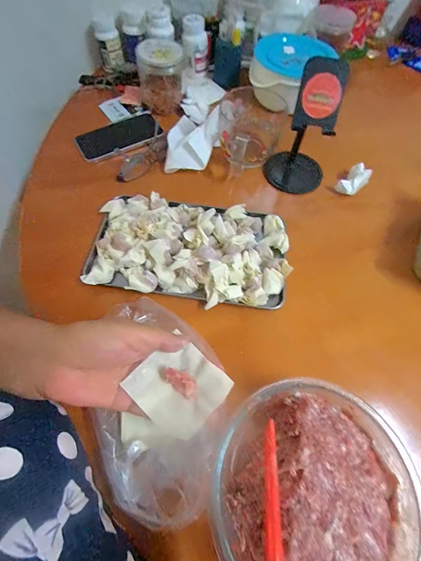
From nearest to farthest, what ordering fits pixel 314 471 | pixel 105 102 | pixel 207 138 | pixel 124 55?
pixel 314 471
pixel 207 138
pixel 105 102
pixel 124 55

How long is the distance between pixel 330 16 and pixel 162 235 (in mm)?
645

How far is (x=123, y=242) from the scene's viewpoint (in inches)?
14.20

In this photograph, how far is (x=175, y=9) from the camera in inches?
23.85

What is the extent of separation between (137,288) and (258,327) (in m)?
0.333

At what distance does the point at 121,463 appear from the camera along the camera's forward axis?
24.6cm

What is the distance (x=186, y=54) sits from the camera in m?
0.572

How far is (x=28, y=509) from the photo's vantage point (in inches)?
7.19

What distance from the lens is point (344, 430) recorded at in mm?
242

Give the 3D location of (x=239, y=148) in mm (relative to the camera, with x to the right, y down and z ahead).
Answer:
(43, -198, 405)

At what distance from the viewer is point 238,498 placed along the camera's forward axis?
247mm

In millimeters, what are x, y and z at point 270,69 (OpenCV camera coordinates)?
(115, -402, 514)

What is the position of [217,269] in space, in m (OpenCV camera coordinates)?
(0.008, -0.014, 0.335)

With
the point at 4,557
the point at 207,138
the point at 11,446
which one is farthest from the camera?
the point at 207,138

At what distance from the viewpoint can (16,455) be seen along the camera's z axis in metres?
0.194

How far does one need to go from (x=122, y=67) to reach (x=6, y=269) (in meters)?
0.586

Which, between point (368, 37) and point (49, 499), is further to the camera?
point (368, 37)

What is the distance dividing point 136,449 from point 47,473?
0.079 m

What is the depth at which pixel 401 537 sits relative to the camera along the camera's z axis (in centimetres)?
21.0

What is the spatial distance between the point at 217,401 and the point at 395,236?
1.447 feet

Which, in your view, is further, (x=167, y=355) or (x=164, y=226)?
(x=164, y=226)

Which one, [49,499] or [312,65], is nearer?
[49,499]

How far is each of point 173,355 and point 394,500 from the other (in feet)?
0.728
